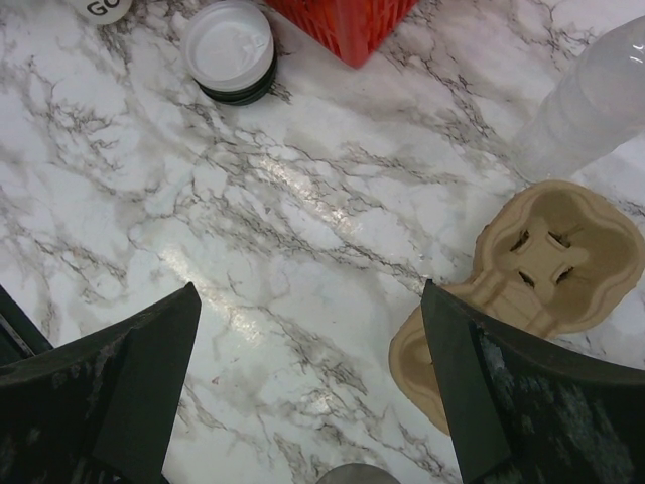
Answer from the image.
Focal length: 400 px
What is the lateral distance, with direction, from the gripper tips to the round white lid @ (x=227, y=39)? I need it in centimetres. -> Lining my fingers up with the round white lid @ (x=227, y=39) takes a sideways move of 9 centimetres to the left.
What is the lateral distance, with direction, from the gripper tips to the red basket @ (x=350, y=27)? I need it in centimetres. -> Lining my fingers up with the red basket @ (x=350, y=27) takes a sideways move of 3 centimetres to the right.
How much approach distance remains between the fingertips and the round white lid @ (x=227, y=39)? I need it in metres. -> Along the gripper's pointing direction, the round white lid @ (x=227, y=39) lies ahead of the fingertips by 0.34 metres.
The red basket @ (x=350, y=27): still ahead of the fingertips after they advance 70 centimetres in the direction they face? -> nope
